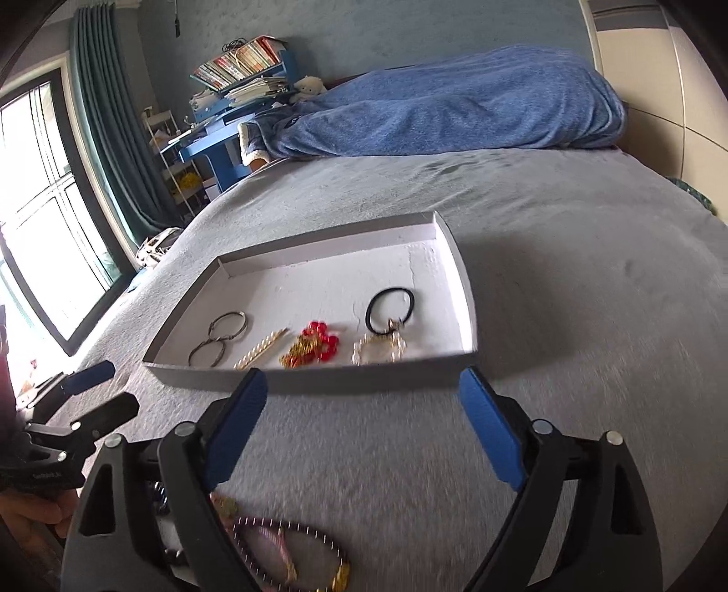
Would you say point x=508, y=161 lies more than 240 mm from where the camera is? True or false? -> True.
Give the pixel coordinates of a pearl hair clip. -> x=260, y=348
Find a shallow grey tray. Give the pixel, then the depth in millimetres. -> x=313, y=380, 175 mm
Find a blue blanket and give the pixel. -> x=455, y=109
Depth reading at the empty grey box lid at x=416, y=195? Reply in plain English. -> I can't spot any empty grey box lid.
